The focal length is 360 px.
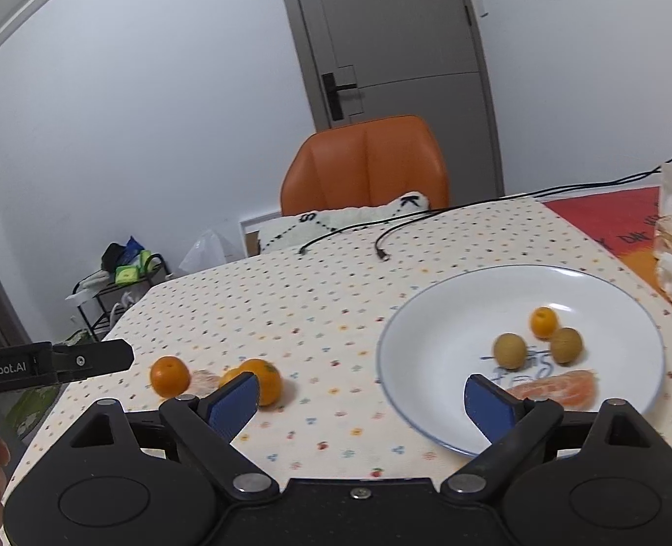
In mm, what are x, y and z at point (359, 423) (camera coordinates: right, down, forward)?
(16, 106, 243)

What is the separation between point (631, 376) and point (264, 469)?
25.6 cm

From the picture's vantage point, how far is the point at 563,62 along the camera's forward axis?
0.88 metres

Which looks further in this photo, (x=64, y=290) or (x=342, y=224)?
(x=64, y=290)

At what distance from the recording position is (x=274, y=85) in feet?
5.15

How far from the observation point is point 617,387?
0.583ft

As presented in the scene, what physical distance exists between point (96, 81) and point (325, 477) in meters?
2.21

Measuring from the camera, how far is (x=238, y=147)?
5.562 feet

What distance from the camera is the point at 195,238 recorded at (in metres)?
1.88

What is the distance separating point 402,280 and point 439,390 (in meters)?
0.18

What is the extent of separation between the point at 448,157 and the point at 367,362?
1.63 m

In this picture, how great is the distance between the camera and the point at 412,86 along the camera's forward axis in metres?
1.56

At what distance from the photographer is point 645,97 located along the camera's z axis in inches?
22.90

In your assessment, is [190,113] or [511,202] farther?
[190,113]

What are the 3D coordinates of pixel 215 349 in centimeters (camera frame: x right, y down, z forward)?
(-13.4, 8.3, 38.2)

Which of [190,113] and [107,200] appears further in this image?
[107,200]

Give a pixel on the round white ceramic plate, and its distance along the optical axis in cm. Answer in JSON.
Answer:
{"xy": [399, 338], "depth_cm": 26.8}

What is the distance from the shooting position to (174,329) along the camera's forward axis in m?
0.45
